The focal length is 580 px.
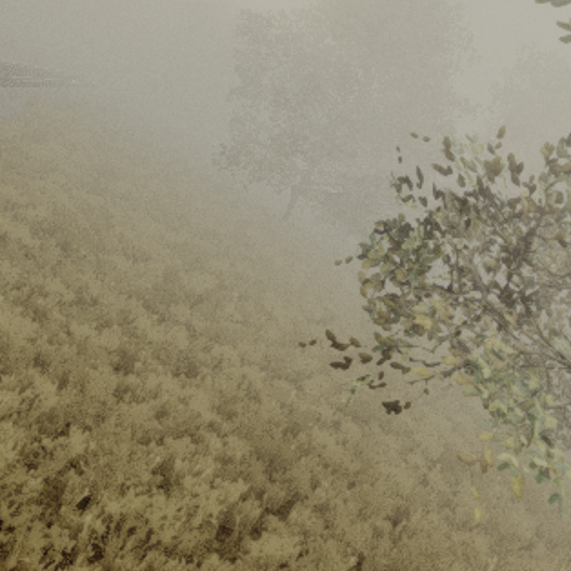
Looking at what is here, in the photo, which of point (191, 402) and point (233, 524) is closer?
point (233, 524)

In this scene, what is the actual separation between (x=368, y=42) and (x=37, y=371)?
90.7 feet

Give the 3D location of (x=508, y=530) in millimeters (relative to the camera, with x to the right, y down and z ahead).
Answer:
(3616, 3937, 9043)

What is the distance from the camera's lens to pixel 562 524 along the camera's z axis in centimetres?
1022

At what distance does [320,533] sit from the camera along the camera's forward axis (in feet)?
23.8

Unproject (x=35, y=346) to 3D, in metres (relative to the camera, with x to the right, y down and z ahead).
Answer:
(-3.02, 0.74, 8.08)

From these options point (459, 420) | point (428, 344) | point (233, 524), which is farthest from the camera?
point (428, 344)

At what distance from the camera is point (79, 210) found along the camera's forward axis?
14342mm

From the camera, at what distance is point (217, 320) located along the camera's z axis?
12840mm

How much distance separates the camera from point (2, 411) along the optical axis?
647cm

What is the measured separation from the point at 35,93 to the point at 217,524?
2823cm

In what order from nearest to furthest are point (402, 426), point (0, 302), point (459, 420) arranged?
1. point (0, 302)
2. point (402, 426)
3. point (459, 420)

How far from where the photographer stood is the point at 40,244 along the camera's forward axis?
1076cm

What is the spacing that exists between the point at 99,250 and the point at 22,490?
808cm

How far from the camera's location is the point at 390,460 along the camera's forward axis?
10060 mm

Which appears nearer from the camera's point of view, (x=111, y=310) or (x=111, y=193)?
(x=111, y=310)

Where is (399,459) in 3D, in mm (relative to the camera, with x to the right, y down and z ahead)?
(2041, 3019, 10106)

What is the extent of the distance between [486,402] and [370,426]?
141 inches

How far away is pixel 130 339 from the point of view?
365 inches

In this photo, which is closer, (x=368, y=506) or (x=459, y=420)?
(x=368, y=506)

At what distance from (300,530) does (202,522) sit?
4.76 feet
